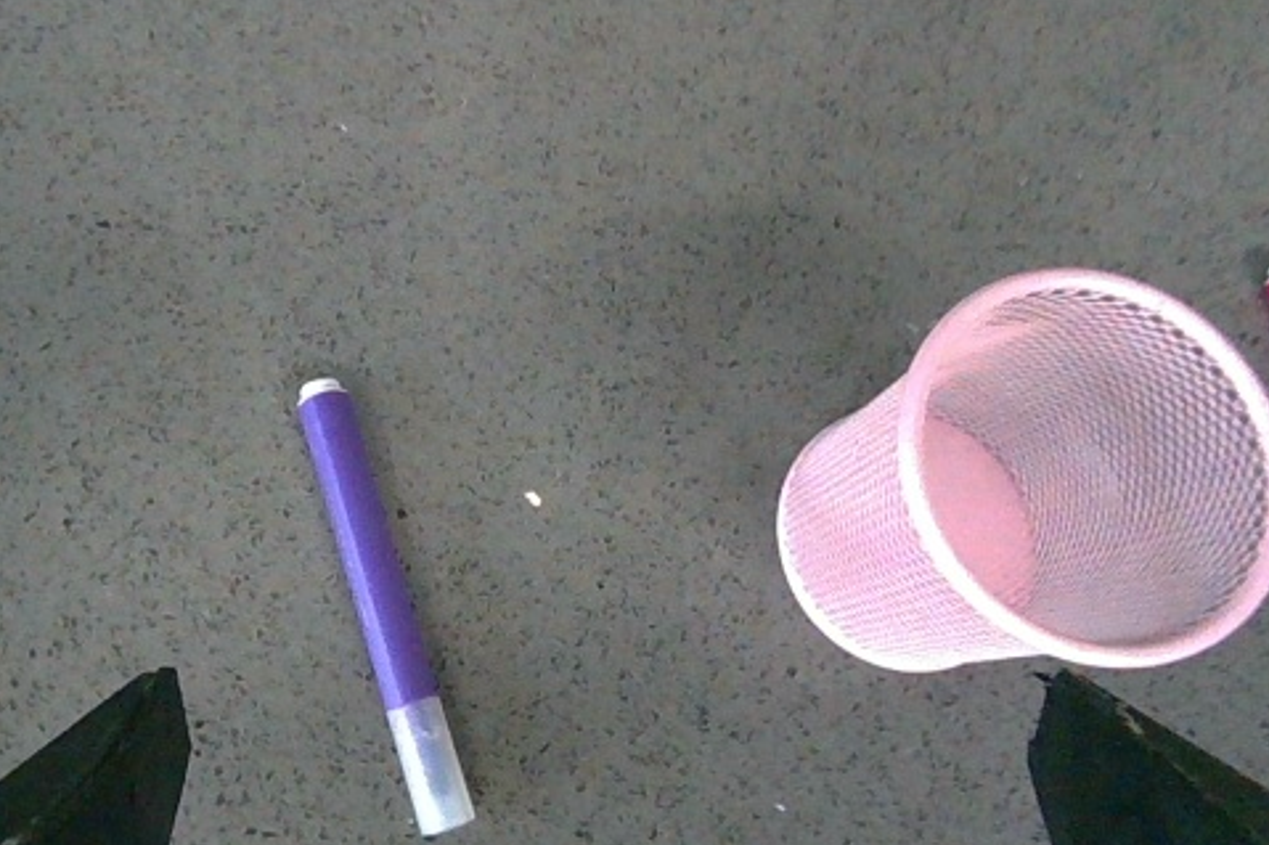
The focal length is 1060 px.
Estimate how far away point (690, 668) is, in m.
0.308
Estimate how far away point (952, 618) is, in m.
0.233
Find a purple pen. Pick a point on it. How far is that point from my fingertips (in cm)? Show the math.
Where the fingertips would meet: at (597, 715), depth ≈ 10.2 cm
Purple pen: at (433, 769), depth ≈ 28.2 cm
Forward = object depth - fingertip depth = 28.2 - 10.2 = 18.0 cm
Right of the fingertips ≈ -2.8 cm
Down from the fingertips ≈ 5.2 cm
Distance = √(forward² + right² + down²) = √(18.0² + (-2.8)² + 5.2²) = 18.9 cm
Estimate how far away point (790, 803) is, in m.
0.299
